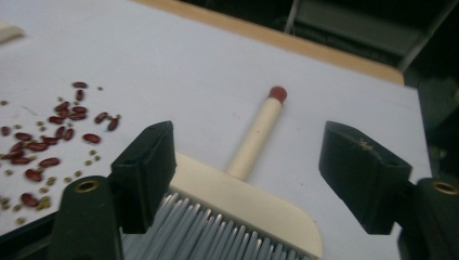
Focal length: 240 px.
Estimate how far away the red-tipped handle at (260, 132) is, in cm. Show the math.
Physical size ≈ 2.2 cm
Edge pixels: (249, 127), (268, 137)
Size in pixels = √((268 - 249)² + (137 - 127)²) = 21 px
Distance = focal length × physical size / size in pixels = 240 × 2.2 / 21 = 25.1 cm
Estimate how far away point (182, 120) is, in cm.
26.1
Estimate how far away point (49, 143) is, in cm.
21.9
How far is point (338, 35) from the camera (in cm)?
152.0
